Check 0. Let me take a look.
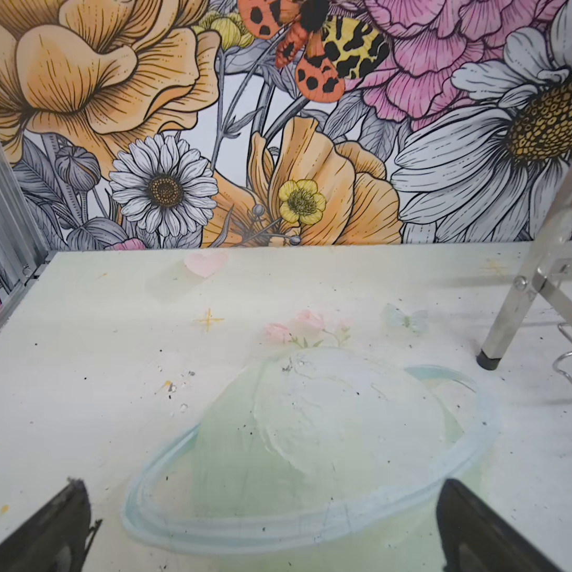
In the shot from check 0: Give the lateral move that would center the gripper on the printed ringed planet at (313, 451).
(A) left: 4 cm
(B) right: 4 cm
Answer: B
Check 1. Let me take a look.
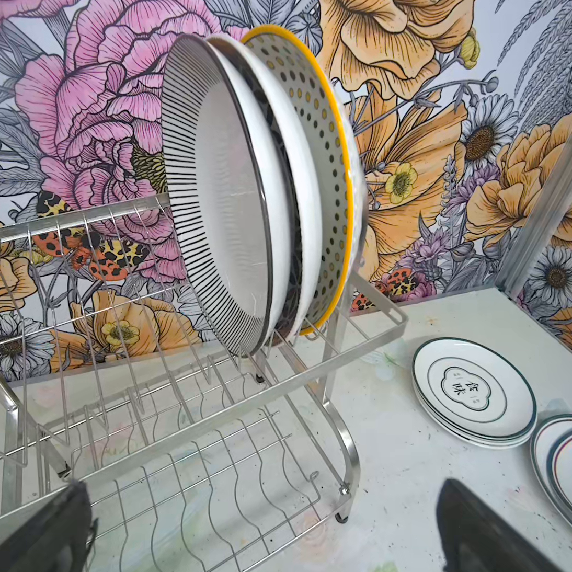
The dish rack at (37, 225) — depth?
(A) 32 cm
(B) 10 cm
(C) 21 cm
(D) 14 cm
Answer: A
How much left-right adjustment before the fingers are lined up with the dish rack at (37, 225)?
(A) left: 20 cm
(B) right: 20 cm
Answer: A
